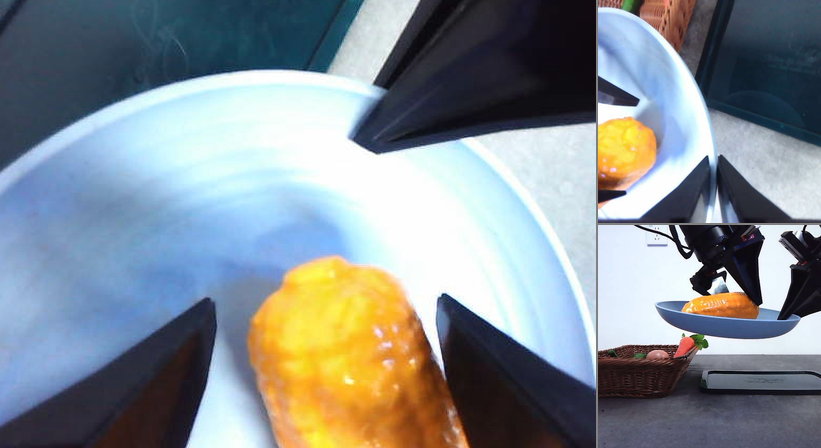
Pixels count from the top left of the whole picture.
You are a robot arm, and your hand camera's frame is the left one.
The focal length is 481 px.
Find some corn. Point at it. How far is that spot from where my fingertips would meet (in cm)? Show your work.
Where the fingertips would meet: pixel (331, 309), depth ≈ 12.3 cm
Corn: pixel (346, 373), depth ≈ 10.4 cm
Forward = object depth - fingertip depth = 10.4 - 12.3 = -1.9 cm
Right of the fingertips ≈ 0.3 cm
Down from the fingertips ≈ 0.9 cm
Straight-line distance = √(forward² + right² + down²) = √((-1.9)² + 0.3² + 0.9²) = 2.1 cm
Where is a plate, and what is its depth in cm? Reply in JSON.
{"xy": [140, 245], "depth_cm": 15.1}
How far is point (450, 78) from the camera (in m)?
0.100
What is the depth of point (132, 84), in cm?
25.9
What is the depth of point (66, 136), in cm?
11.0
